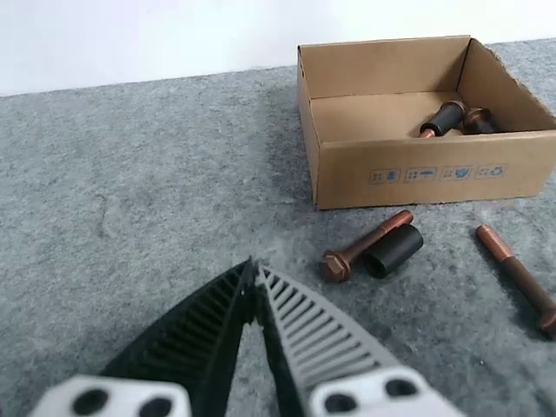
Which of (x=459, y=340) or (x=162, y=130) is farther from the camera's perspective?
(x=162, y=130)

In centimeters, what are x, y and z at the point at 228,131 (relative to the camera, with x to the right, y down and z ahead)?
(-4.3, -6.7, 34.0)

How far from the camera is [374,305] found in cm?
21.2

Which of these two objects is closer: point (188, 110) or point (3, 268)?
point (3, 268)

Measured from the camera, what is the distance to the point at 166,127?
350 mm

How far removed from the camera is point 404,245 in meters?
0.22

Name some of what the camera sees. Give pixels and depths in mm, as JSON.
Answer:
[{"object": "empty sleeve", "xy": [395, 250], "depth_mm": 221}, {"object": "loose bolt", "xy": [365, 248], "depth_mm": 229}]

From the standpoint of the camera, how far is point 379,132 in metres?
0.32

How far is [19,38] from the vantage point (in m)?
0.37

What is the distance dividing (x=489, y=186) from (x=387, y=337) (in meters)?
0.13

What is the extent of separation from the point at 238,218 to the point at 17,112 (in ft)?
0.90

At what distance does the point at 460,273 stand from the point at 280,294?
153 millimetres

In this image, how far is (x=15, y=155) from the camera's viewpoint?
33.1cm

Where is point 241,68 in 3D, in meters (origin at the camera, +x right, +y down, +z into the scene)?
(-0.040, -0.151, 0.421)

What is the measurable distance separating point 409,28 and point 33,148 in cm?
38.2

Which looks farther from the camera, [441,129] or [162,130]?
[162,130]

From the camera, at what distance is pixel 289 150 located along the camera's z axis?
0.32 m

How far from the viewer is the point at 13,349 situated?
20.5 cm
